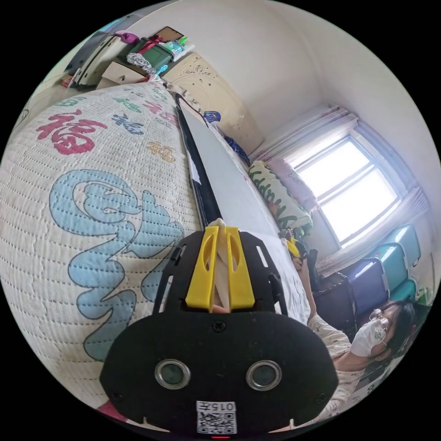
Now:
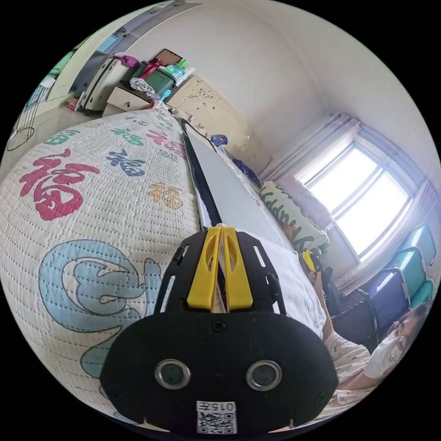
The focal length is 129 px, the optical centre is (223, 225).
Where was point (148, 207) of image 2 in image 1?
[147, 157]
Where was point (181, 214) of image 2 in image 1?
[174, 166]
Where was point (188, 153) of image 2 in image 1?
[181, 123]
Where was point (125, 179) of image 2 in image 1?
[128, 135]
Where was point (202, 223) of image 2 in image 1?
[191, 177]
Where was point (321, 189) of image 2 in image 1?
[309, 174]
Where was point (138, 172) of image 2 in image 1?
[138, 132]
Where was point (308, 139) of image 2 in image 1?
[302, 125]
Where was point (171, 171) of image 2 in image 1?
[166, 134]
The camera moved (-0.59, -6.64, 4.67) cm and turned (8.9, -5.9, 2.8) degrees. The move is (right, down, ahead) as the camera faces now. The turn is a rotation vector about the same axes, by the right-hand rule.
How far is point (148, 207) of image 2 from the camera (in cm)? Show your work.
Same point in image 1: (147, 157)
Lens distortion: too large to triangulate
Depth: about 20.9 cm
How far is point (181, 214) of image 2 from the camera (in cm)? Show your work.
Same point in image 1: (174, 166)
Lens distortion: too large to triangulate
Depth: about 26.2 cm
